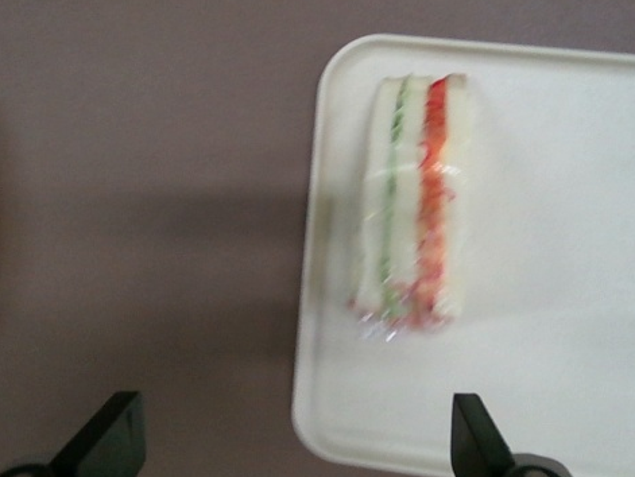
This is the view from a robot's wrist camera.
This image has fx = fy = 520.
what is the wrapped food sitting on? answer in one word tray
Less than 0.14 m between the lens and point (256, 287)? No
Which is at a greater distance from the camera, point (291, 351) or point (577, 143)? Use a full sentence. Of point (291, 351) and point (577, 143), the one with the larger depth is point (291, 351).
At what distance from the camera does the sandwich located at (415, 201) appear? Use a full sentence. The sandwich located at (415, 201) lies at roughly 0.269 m from the camera.
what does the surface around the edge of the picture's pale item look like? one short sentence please it's a plain, smooth, brownish-grey surface.
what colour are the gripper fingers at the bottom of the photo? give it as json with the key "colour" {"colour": "black"}
